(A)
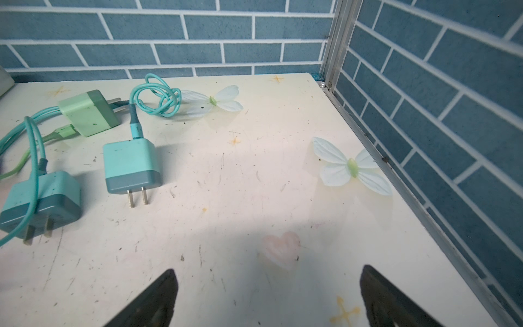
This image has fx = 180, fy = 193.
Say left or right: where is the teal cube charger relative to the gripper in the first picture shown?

Left

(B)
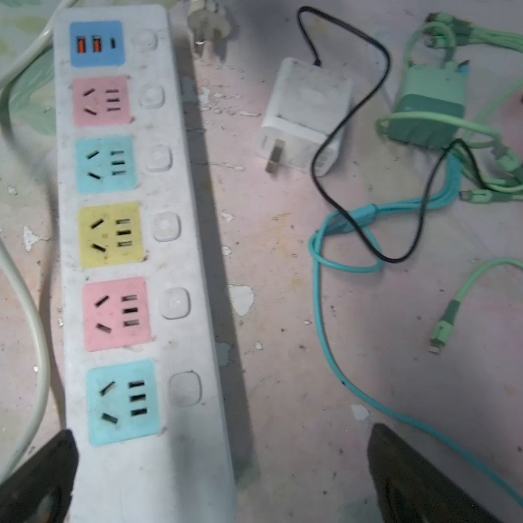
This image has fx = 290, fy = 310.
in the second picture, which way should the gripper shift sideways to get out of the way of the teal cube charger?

Left

